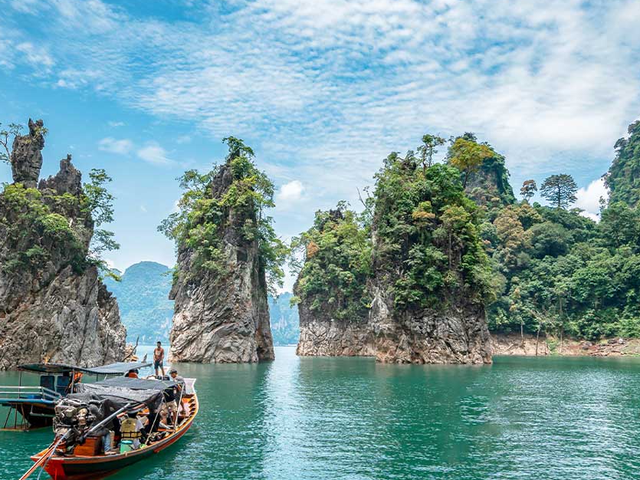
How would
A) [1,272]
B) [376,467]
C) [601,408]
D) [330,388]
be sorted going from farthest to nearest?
[1,272]
[330,388]
[601,408]
[376,467]

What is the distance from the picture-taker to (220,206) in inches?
2798

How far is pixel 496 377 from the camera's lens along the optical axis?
49.9m

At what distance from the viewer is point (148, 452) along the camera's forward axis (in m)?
17.4

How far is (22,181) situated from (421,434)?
49.2m

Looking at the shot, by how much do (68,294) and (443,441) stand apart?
146 feet

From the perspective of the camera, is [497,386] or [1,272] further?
[1,272]

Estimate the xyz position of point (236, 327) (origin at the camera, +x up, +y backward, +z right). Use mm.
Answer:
(-11424, -69620, -10923)

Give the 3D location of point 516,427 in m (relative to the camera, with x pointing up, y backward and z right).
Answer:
(-8.59, -25.50, 8.89)

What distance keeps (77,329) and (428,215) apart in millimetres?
42245

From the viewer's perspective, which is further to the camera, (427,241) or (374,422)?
(427,241)

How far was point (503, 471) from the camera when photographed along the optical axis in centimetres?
1798

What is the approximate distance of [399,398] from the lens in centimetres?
3520

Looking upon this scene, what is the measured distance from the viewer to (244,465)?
702 inches

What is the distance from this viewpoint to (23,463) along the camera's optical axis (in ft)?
55.2

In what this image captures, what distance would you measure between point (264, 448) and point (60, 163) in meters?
49.6

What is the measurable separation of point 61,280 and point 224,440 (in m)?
39.6

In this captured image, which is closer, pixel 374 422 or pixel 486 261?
pixel 374 422

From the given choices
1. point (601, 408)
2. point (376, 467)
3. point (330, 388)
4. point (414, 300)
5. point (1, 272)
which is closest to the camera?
point (376, 467)

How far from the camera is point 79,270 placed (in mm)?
56120

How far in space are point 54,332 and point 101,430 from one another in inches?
1643

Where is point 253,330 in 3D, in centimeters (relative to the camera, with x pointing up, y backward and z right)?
(-1195, -7117, -891)

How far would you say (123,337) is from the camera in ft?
210
